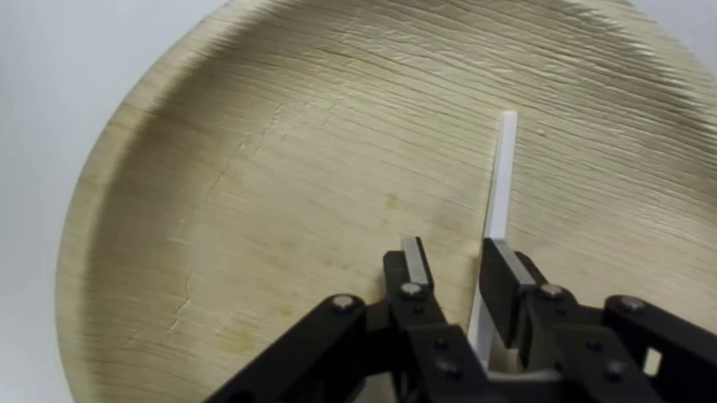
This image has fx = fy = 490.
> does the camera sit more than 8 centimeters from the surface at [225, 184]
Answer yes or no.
Yes
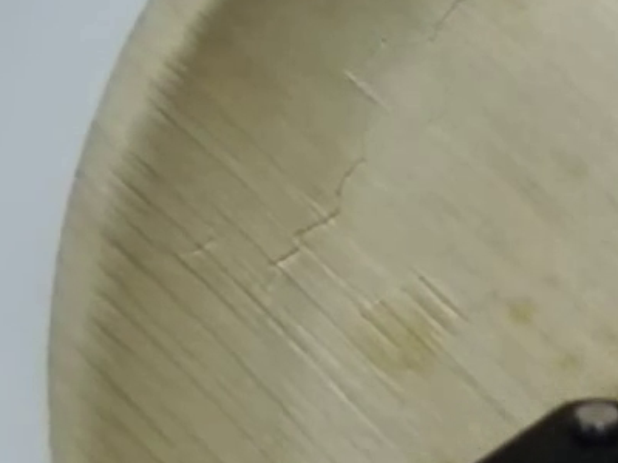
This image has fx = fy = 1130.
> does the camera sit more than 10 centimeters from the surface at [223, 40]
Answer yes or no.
Yes
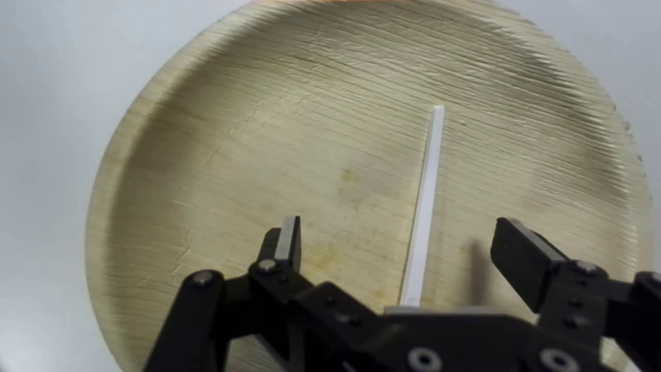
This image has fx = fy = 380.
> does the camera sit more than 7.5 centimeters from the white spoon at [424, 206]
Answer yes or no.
Yes
